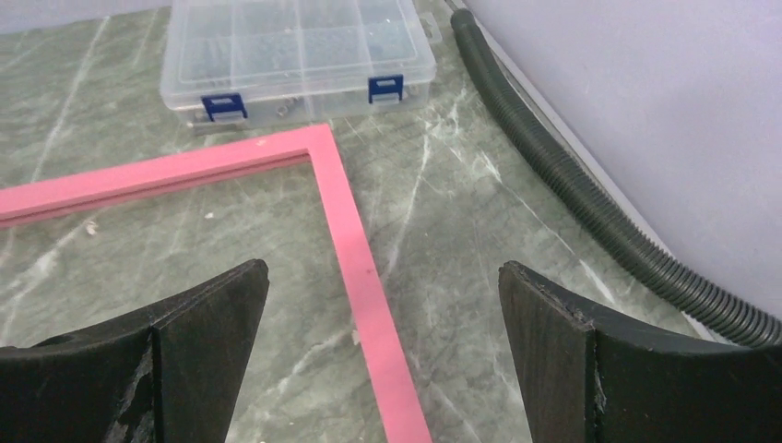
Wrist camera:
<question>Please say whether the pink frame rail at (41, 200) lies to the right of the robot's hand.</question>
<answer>Nope</answer>
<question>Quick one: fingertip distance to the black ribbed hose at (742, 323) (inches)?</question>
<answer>Around 8.8in, I'd say.</answer>
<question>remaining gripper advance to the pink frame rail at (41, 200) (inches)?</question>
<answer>Roughly 3.7in.</answer>
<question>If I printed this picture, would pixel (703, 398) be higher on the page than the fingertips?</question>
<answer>Nope.</answer>
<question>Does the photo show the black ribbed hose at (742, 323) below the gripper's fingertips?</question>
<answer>Yep.</answer>
